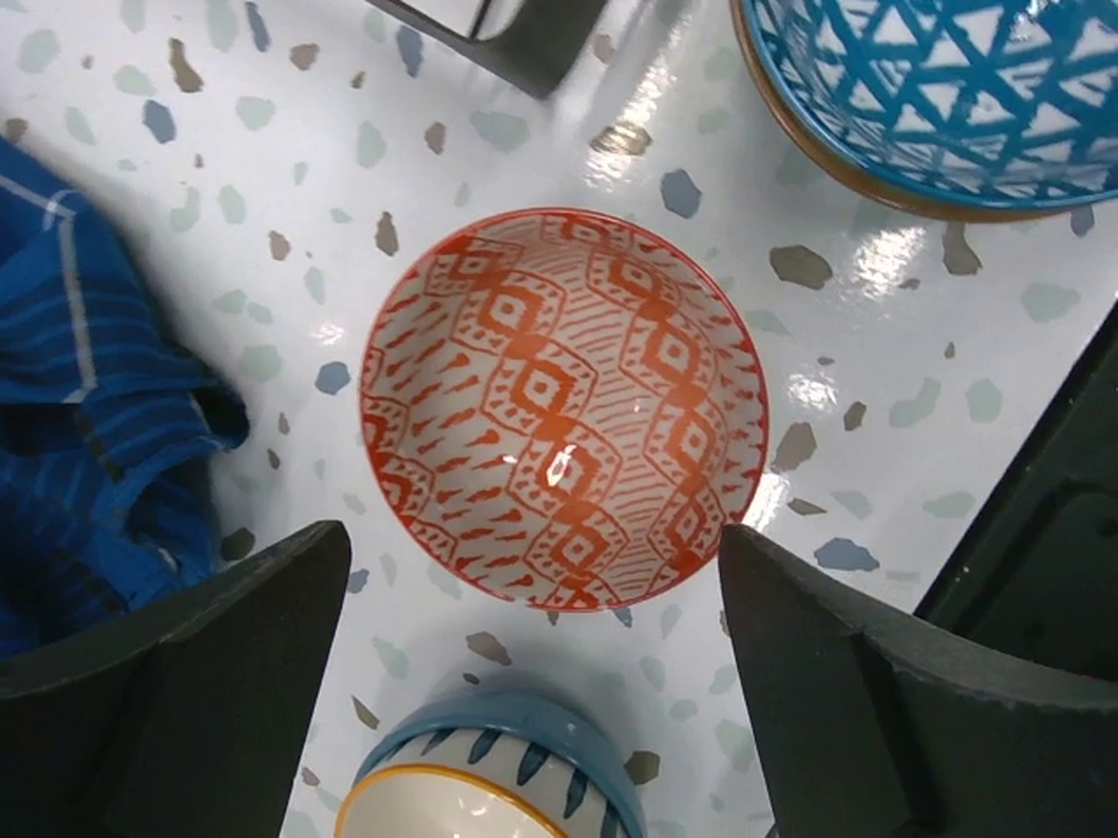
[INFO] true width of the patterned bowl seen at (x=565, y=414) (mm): 116
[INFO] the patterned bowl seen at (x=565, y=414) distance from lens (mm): 237
